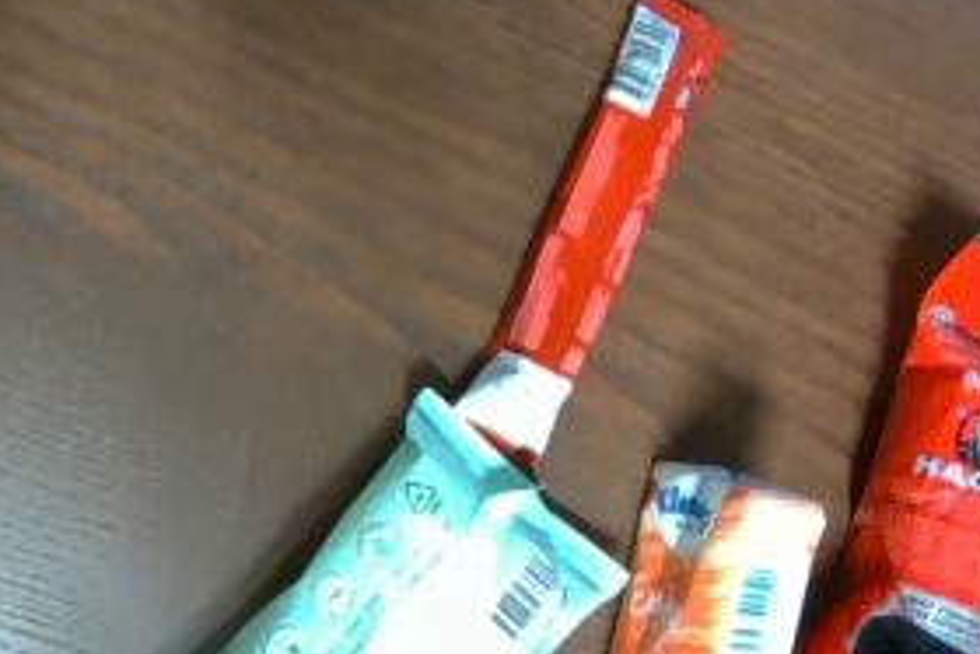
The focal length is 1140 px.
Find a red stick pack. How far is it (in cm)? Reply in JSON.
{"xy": [666, 61], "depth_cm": 35.3}
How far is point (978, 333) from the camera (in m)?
0.345
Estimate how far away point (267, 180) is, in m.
0.340
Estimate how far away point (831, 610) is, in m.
0.357
